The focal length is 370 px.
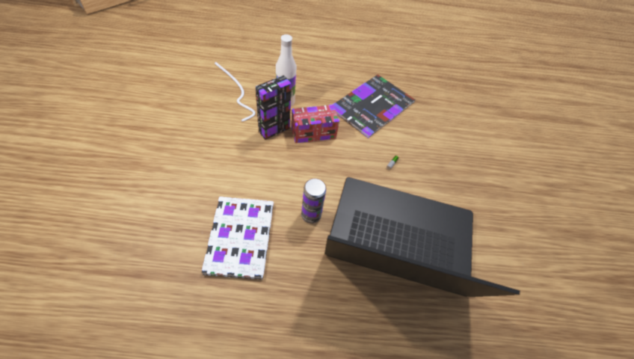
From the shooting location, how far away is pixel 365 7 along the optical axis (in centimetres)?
153.9

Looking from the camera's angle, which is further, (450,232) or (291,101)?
(291,101)

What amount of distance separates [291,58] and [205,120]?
321 mm

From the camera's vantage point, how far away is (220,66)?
1243 millimetres

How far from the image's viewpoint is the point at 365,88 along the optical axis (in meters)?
1.233

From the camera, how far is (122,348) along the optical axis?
29.25 inches

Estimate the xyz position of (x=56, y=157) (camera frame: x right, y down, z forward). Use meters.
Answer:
(-0.706, -0.060, 0.990)

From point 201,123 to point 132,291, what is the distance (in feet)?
1.675

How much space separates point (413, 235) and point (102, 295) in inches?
28.96

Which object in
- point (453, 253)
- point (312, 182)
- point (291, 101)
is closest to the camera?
point (312, 182)

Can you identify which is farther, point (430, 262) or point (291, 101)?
point (291, 101)

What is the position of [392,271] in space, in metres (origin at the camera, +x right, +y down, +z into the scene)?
(0.169, 0.206, 0.823)

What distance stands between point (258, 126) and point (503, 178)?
0.738 m

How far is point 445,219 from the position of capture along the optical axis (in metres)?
0.966

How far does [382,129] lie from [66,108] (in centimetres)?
95.6

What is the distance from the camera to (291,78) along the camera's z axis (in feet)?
3.529

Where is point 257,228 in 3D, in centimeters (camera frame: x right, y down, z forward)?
(-14.7, 12.1, 90.4)

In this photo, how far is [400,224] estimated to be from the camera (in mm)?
944

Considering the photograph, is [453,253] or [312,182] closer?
[312,182]

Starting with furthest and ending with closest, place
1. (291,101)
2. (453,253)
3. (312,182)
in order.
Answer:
(291,101), (453,253), (312,182)

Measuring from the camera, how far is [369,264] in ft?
2.709

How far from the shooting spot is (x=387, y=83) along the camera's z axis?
1.258 meters

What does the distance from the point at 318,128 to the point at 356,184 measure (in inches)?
7.73
